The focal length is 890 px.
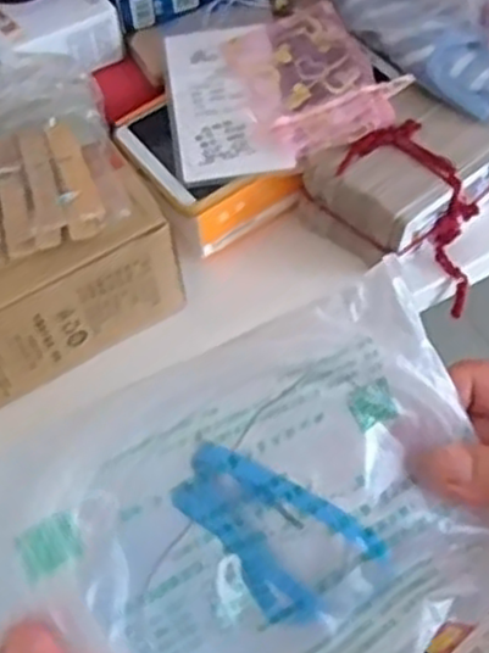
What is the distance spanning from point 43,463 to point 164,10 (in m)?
0.315

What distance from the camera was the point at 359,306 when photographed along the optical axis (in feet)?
1.078

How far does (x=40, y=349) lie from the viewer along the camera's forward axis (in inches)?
17.65

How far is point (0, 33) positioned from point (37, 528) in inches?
12.15

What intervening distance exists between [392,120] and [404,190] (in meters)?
0.040

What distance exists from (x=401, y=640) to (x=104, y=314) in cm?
22.5

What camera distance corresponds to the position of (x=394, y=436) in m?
0.327

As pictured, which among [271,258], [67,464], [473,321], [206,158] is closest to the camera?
[67,464]

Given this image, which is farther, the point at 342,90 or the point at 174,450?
the point at 342,90

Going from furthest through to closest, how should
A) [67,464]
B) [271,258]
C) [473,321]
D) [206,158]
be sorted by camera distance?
1. [473,321]
2. [271,258]
3. [206,158]
4. [67,464]

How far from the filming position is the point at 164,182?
0.465m

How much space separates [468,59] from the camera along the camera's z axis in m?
0.469

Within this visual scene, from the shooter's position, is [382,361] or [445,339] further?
[445,339]

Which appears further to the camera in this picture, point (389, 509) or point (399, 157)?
point (399, 157)

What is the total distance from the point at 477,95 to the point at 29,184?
0.239 metres

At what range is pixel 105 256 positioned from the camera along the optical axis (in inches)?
16.73

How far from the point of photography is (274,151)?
0.468 m

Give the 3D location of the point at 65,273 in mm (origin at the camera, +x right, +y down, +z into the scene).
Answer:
(-85, -25, 419)

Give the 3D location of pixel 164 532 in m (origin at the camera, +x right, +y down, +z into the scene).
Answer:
(-0.028, 0.071, 0.307)

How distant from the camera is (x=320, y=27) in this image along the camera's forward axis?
0.500 meters

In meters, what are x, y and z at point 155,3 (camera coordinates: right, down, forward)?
(-0.051, -0.186, 0.510)

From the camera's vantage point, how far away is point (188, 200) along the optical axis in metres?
0.460

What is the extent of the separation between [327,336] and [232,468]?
5.8 cm
